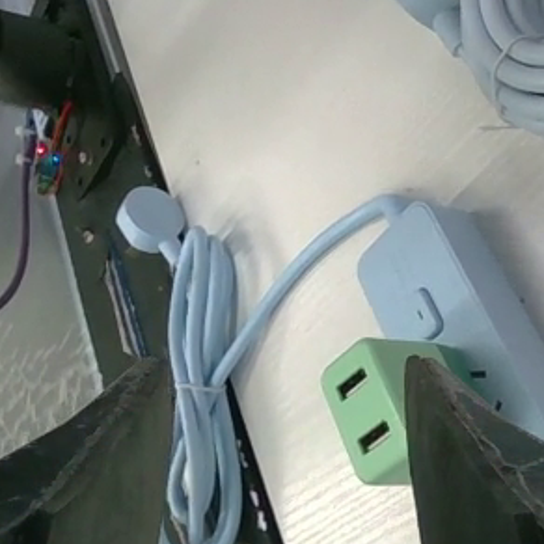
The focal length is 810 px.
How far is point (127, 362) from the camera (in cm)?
50.0
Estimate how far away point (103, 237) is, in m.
0.535
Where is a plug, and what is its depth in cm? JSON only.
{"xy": [366, 375], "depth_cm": 23.8}
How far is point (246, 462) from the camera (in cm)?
40.6
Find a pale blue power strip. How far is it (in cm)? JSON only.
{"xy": [444, 300], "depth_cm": 27.6}
